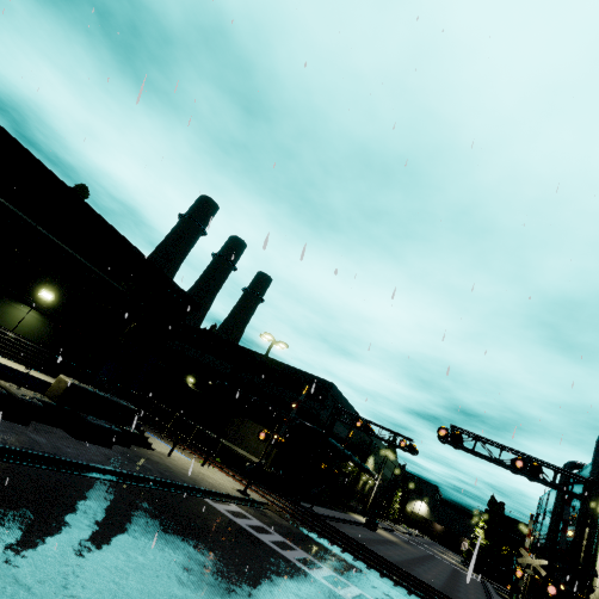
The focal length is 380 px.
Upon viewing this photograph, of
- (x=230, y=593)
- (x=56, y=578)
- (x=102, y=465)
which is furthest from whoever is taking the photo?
(x=102, y=465)

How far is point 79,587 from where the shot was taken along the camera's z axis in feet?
23.4

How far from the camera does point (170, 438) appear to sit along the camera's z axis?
31.5 meters

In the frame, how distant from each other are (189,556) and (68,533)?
11.6 feet

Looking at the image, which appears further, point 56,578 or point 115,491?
point 115,491

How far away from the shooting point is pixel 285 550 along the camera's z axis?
1674 centimetres

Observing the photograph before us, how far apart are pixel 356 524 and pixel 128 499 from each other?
37.9 meters

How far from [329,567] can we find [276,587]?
7309 mm

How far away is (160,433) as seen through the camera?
31565 mm

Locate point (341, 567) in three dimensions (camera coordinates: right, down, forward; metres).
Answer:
(2.22, 13.69, 19.00)

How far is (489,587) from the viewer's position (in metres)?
50.4

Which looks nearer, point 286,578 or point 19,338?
point 286,578

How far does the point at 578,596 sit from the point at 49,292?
26.8 meters

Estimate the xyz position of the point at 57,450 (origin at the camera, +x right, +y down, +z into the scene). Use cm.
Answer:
(-812, 517, 1353)

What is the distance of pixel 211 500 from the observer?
19.0 meters

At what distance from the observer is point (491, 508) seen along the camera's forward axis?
7454 centimetres

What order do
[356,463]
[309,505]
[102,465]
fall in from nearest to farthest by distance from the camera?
1. [102,465]
2. [309,505]
3. [356,463]

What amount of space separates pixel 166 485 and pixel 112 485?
358 cm

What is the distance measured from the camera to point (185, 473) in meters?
20.8

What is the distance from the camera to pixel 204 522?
14907 mm

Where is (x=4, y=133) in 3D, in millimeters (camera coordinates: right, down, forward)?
(-15073, -8487, 21126)

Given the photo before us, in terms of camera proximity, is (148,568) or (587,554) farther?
(587,554)

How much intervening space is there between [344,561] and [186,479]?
9.87m
